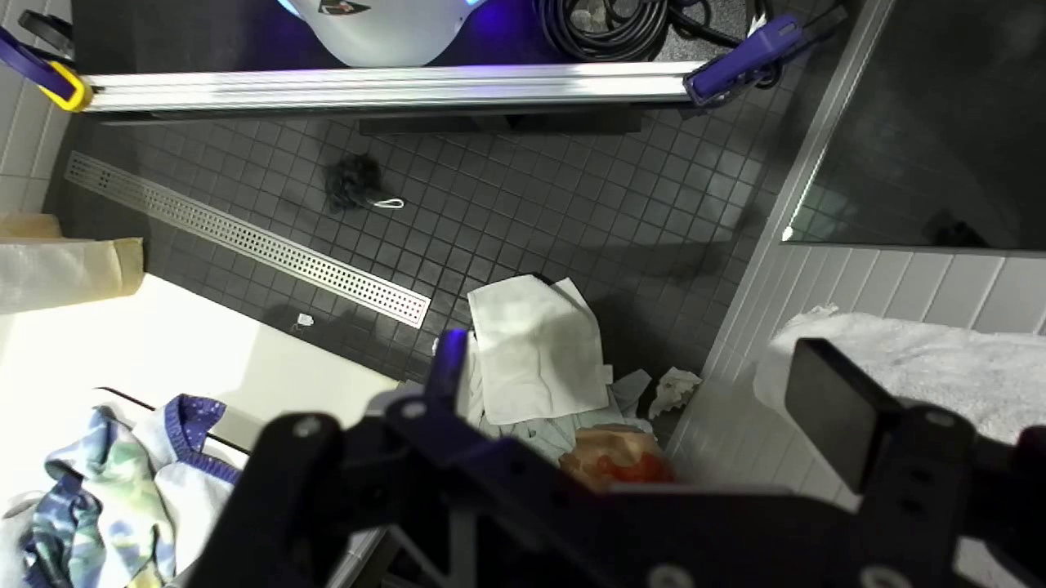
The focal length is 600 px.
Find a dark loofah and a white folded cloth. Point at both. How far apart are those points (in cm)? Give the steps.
Dark loofah: pixel (352, 181), depth ≈ 133.8 cm
White folded cloth: pixel (539, 350), depth ≈ 129.3 cm
Gap in the image plane ≈ 55.9 cm
Depth gap = 133.8 - 129.3 = 4.5 cm
Straight-line distance = √(gap in the image plane² + depth gap²) = √(55.9² + 4.5²) = 56.1 cm
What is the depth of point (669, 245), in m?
1.309
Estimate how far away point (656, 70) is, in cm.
45.8
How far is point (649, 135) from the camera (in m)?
1.292
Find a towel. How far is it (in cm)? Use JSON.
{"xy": [915, 359], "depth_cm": 42.5}
